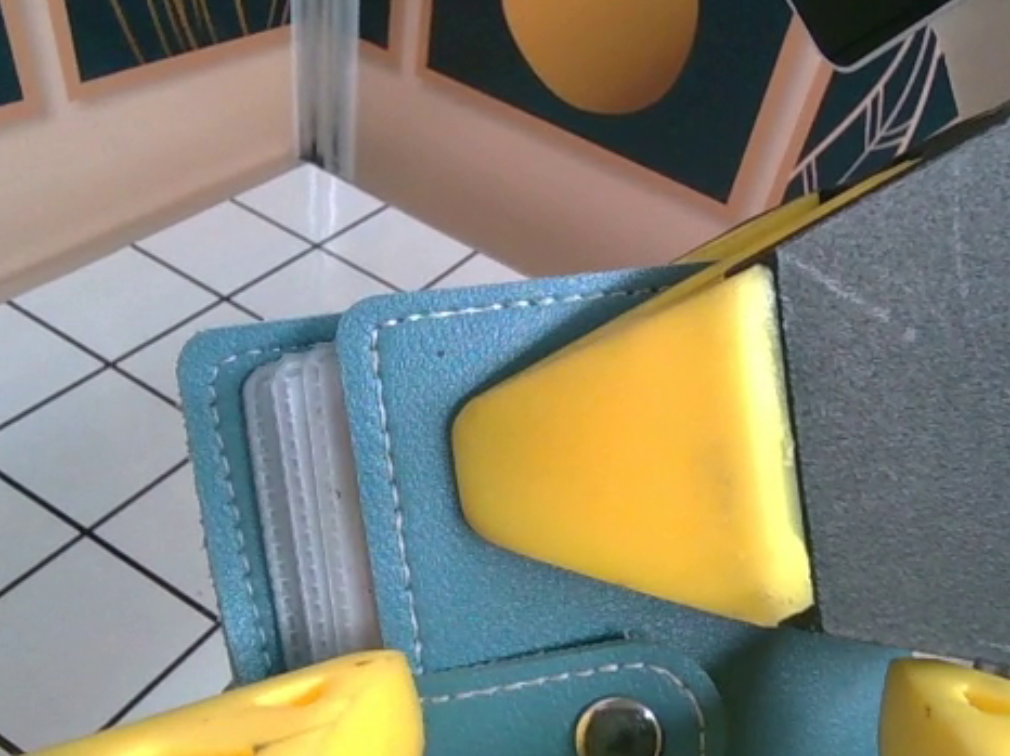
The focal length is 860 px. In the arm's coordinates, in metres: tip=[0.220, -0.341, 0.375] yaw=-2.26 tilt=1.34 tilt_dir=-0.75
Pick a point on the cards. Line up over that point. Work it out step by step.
Cards: at (313, 488)
Going straight down, the gripper lands at: (645, 696)
Error right in the picture ≈ -0.040 m
Error up in the picture ≈ 0.015 m
Picture right, in the arm's axes = (cos(yaw), sin(yaw)) = (cos(-2.26), sin(-2.26)) = (-0.636, -0.772)
Picture up, in the arm's axes = (-sin(yaw), cos(yaw)) = (0.772, -0.636)
Move = error right × picture right + error up × picture up = -0.040 × (-0.636, -0.772) + 0.015 × (0.772, -0.636) = (0.037, 0.021) m
New position = tip + move = (0.220, -0.341) + (0.037, 0.021) = (0.257, -0.320) m
Distance to move = √(0.037² + 0.021²) = 0.043 m
Lined up already (within 0.02 m)? 0.043 ≥ 0.02, so no
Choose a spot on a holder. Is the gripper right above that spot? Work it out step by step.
Holder: at (410, 553)
Going straight down, the gripper lands at: (645, 696)
Error right in the picture ≈ -0.029 m
Error up in the picture ≈ 0.010 m
Picture right, in the arm's axes = (cos(yaw), sin(yaw)) = (cos(-2.26), sin(-2.26)) = (-0.636, -0.772)
Picture up, in the arm's axes = (-sin(yaw), cos(yaw)) = (0.772, -0.636)
Move = error right × picture right + error up × picture up = -0.029 × (-0.636, -0.772) + 0.010 × (0.772, -0.636) = (0.026, 0.016) m
New position = tip + move = (0.220, -0.341) + (0.026, 0.016) = (0.246, -0.325) m
Distance to move = √(0.026² + 0.016²) = 0.031 m
Lined up (within 0.02 m)? 0.031 ≥ 0.02, so no
